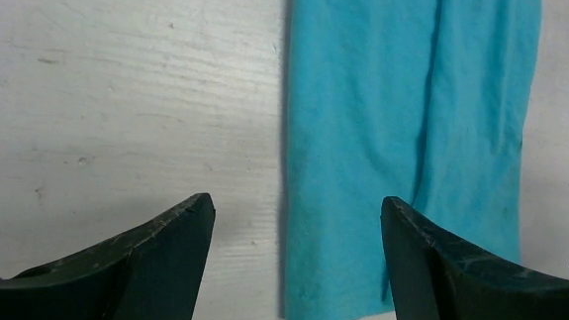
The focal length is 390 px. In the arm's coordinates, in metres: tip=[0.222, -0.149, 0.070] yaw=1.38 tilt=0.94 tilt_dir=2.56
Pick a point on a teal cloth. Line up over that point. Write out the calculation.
Teal cloth: pixel (417, 12)
Spot straight below the gripper: (247, 187)
Error right in the picture ~ 0.102 m
Error up in the picture ~ 0.102 m
Picture right, in the arm's axes = (cos(yaw), sin(yaw)) = (cos(1.38), sin(1.38)) = (0.190, 0.982)
Picture up, in the arm's axes = (-sin(yaw), cos(yaw)) = (-0.982, 0.190)
Move = error right * picture right + error up * picture up = 0.102 * (0.190, 0.982) + 0.102 * (-0.982, 0.190) = (-0.081, 0.120) m
New position = tip + move = (0.222, -0.149) + (-0.081, 0.120) = (0.141, -0.029) m
Length of the move = sqrt((-0.081)**2 + 0.120**2) = 0.145 m
Lined up before the move (within 0.02 m)? 0.145 >= 0.02, so no
